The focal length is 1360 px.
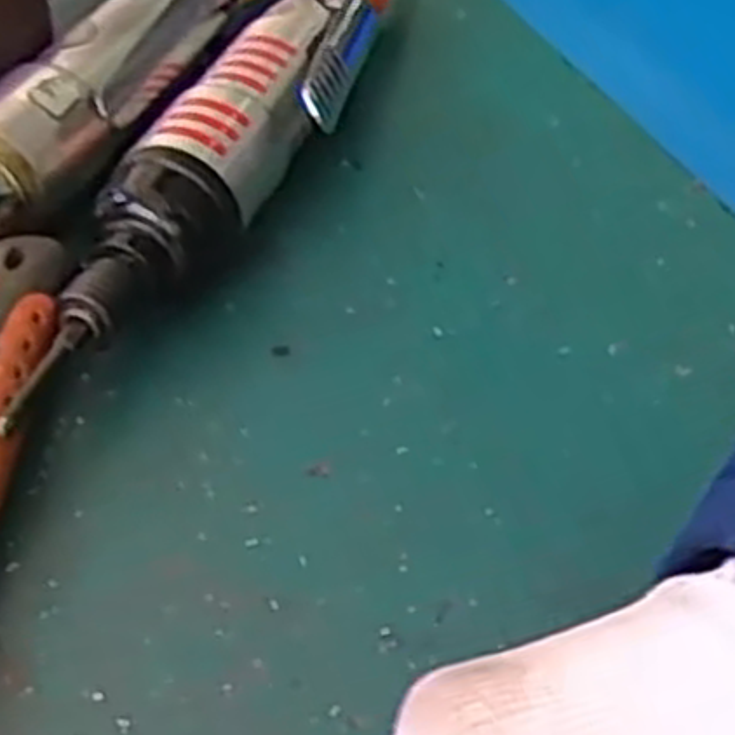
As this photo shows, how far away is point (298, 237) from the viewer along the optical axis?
0.428m

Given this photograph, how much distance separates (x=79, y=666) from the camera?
310mm

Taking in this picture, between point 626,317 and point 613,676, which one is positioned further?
point 626,317

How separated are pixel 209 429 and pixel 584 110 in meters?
0.206

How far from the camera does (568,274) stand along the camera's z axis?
0.423 m

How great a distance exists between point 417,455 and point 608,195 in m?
0.139

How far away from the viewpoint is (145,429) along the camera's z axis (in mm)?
369

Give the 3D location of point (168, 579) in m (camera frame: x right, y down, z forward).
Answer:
(-0.048, 0.051, 0.329)

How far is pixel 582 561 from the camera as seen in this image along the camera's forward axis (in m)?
0.337

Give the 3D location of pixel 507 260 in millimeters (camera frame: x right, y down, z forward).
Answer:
(44, -33, 427)

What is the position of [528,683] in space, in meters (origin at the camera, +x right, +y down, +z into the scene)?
(0.025, 0.049, 0.211)

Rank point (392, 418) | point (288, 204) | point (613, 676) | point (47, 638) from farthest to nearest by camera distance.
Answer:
point (288, 204)
point (392, 418)
point (47, 638)
point (613, 676)

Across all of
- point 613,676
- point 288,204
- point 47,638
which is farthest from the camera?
point 288,204

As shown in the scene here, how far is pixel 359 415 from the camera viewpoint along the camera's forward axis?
375 mm

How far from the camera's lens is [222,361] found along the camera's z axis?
1.272 feet

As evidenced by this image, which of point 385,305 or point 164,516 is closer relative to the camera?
point 164,516

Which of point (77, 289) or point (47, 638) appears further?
point (77, 289)

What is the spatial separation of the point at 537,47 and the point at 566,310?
0.156 m

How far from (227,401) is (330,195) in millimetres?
103

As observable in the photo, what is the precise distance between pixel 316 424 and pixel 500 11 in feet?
0.798

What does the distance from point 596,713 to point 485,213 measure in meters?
0.264

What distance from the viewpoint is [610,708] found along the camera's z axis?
0.205 m

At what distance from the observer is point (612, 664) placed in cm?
21.1
